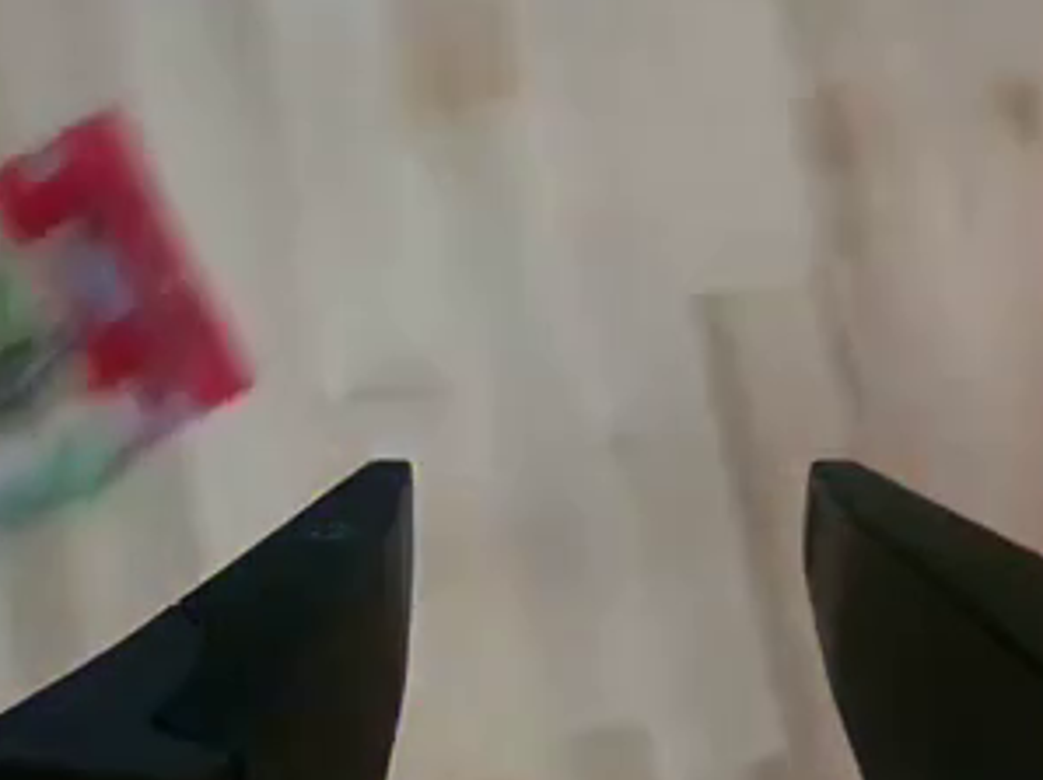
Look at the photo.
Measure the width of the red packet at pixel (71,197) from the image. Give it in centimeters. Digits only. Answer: 4.6
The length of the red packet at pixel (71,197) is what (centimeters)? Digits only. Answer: 11.1
